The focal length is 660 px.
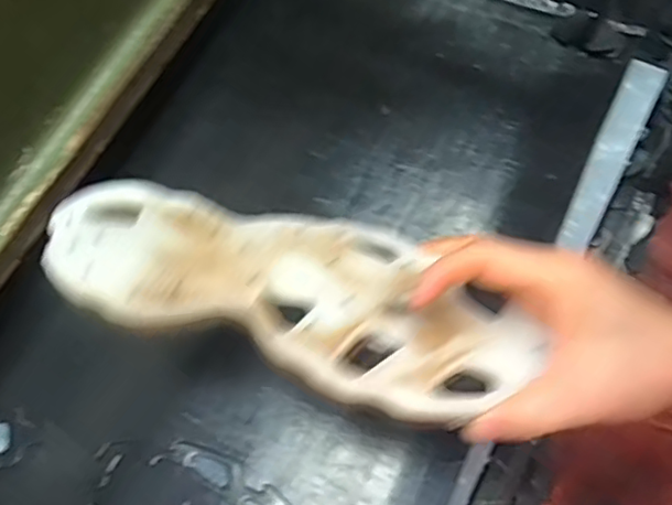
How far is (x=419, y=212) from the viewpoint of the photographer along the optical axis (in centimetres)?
45.8

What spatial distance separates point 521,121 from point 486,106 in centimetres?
2.9

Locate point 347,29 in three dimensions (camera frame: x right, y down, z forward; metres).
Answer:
(0.009, -0.174, 0.519)

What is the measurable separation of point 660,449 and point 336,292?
25.4cm

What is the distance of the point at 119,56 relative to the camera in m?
0.446

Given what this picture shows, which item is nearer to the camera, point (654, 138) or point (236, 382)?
point (236, 382)

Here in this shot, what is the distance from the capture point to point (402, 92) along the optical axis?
49.6 cm

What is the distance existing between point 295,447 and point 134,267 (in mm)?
150

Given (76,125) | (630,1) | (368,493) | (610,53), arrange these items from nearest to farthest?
(368,493)
(76,125)
(610,53)
(630,1)

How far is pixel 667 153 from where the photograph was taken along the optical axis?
514 millimetres

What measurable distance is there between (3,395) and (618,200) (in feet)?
1.479

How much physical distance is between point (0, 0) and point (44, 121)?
0.258 feet

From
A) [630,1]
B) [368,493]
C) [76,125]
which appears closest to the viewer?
[368,493]

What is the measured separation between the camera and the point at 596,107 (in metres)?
0.477

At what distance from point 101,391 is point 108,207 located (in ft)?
0.429

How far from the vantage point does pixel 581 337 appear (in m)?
0.292

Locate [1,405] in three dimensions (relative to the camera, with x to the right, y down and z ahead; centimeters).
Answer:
(-21.4, 9.8, 42.5)

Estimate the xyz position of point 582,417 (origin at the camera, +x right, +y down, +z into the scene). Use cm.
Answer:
(10.7, 7.1, 28.8)

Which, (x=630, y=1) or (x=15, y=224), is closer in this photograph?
(x=15, y=224)

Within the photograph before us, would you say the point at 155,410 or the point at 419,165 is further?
the point at 419,165

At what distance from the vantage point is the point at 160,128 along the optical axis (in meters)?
0.487

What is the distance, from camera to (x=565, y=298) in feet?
0.969

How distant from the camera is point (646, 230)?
0.492m
